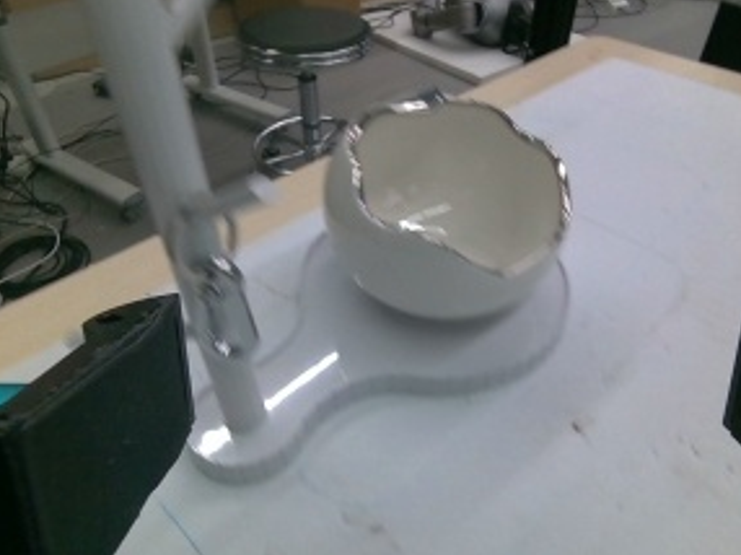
For the white egg-shaped bowl at (x=444, y=182), the width is 13 centimetres.
